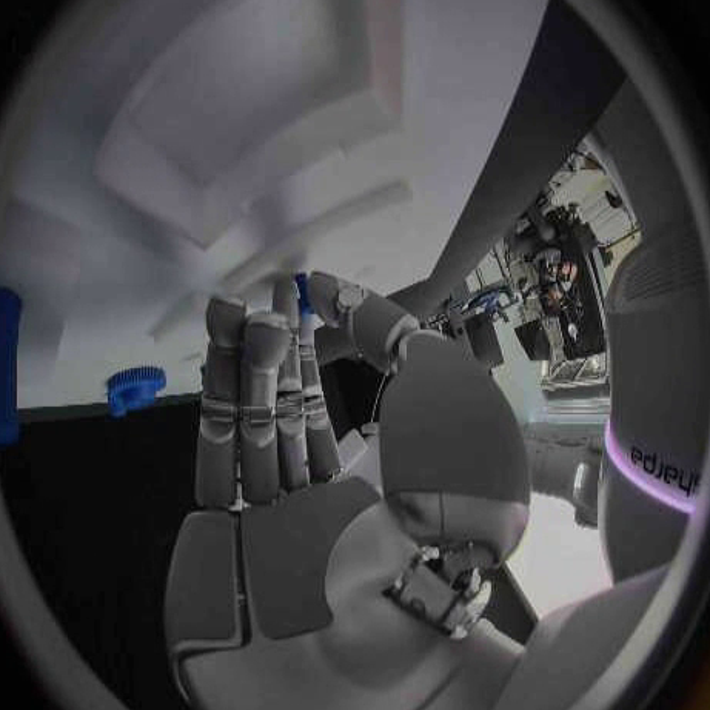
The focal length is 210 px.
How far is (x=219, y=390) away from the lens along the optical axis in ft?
0.253

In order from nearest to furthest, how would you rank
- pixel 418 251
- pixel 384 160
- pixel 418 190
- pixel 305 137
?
1. pixel 305 137
2. pixel 384 160
3. pixel 418 190
4. pixel 418 251

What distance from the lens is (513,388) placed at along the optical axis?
282.8cm

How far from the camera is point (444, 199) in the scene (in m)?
0.109

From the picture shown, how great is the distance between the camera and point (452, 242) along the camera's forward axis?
180mm

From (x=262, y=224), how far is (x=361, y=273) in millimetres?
95

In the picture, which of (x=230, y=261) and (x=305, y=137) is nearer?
(x=305, y=137)

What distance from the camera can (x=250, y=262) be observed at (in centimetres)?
9.5

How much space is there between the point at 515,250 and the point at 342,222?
94.28 inches

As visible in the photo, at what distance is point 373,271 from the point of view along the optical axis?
0.168m

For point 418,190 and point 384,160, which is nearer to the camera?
point 384,160

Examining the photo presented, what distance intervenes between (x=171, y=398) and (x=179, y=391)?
0.084 meters

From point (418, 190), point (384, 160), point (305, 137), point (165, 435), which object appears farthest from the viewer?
point (165, 435)

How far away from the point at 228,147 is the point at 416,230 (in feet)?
0.409

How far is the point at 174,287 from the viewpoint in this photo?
3.07 inches

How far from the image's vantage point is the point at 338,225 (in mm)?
98

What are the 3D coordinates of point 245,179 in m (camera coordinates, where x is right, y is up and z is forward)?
(-0.037, 0.048, 0.055)

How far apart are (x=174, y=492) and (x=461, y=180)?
871 millimetres

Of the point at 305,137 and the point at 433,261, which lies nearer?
the point at 305,137

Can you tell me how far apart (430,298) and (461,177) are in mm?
293

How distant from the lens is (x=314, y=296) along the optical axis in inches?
4.39

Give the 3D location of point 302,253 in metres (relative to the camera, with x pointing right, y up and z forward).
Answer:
(-0.029, 0.045, 0.106)

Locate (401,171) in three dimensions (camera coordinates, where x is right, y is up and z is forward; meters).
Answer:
(0.022, 0.068, 0.080)
